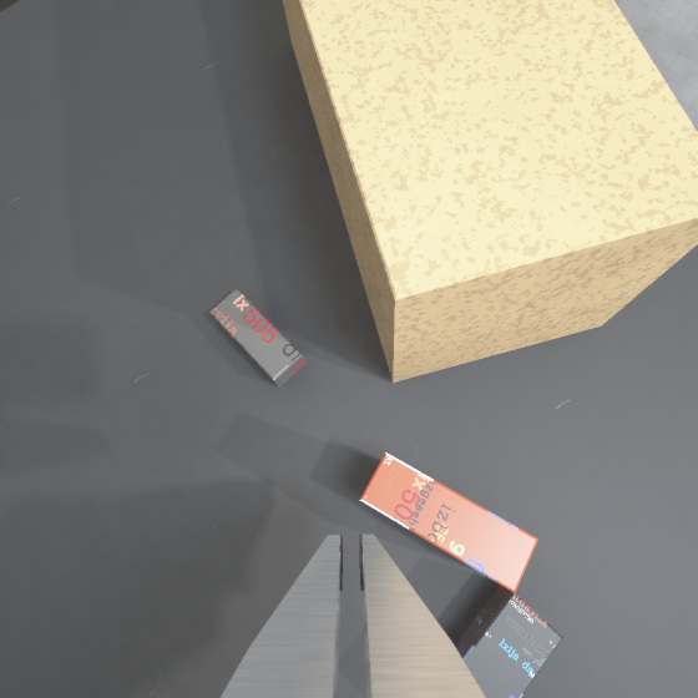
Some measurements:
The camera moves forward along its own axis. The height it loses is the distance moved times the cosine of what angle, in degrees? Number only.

19

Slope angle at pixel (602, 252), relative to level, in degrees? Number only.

90

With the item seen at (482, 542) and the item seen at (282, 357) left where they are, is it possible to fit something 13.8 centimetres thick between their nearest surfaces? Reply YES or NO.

NO

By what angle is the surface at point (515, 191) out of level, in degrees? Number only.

0

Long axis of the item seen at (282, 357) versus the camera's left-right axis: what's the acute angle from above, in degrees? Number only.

46

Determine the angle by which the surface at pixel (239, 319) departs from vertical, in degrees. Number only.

90

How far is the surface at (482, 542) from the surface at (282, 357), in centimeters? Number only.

12.7

